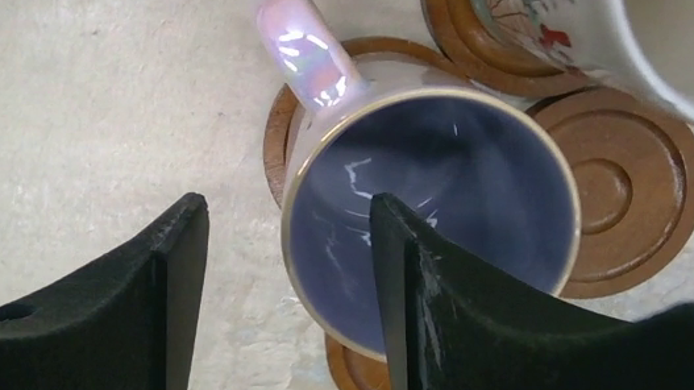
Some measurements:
### Is the coaster at x=627, y=145 neither right of the centre nor in the exact middle of the photo?
no

### A person stands in front of the camera, facing it. Which of their hands, left or right, is nearer to the coaster at x=627, y=145?
left

